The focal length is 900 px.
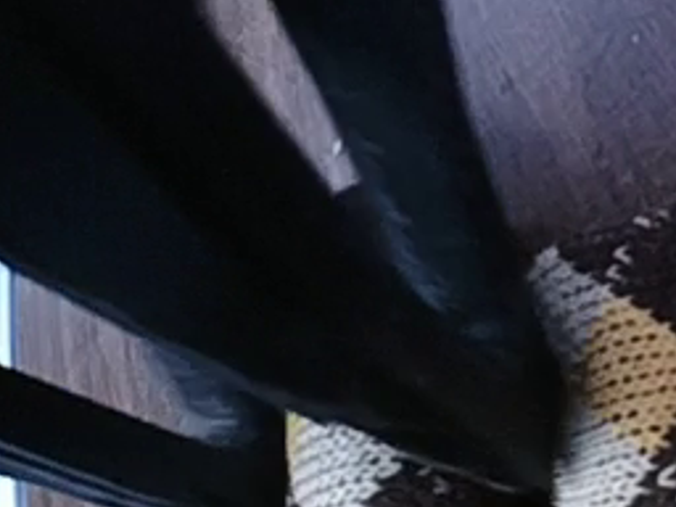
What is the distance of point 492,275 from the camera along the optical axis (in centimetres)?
8.9

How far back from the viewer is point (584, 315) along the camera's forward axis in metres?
0.091

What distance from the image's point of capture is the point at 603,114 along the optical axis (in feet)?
0.345

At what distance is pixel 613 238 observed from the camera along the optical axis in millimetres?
94

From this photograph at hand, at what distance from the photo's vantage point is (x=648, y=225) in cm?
9.1

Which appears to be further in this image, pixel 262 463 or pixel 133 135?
pixel 262 463

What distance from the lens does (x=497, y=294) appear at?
0.089 meters

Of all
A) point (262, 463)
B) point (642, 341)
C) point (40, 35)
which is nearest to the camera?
point (40, 35)

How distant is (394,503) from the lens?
0.084 meters

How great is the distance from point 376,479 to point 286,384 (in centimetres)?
2.4

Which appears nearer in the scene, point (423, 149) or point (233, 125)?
point (233, 125)

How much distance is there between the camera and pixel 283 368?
0.065m

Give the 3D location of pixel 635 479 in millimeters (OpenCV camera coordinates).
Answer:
(28, 22, 80)

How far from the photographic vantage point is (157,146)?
48 millimetres

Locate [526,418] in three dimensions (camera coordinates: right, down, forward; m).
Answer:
(0.018, 0.016, 0.086)

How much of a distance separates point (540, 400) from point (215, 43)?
0.053m

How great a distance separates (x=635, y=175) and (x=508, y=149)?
21 mm

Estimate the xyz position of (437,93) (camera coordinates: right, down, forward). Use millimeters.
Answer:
(9, -15, 84)

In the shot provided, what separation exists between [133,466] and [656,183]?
0.066 meters

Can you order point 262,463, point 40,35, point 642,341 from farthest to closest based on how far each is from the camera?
point 262,463 > point 642,341 > point 40,35

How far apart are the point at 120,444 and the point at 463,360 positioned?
39mm

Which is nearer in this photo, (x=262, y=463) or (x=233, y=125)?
(x=233, y=125)
